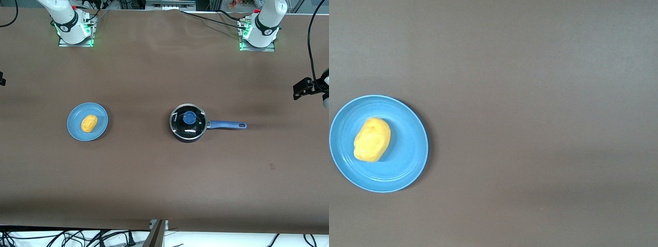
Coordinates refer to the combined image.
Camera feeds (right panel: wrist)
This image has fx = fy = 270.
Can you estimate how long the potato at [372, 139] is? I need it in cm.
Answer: 8.7
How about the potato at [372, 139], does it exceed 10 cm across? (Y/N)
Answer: N.
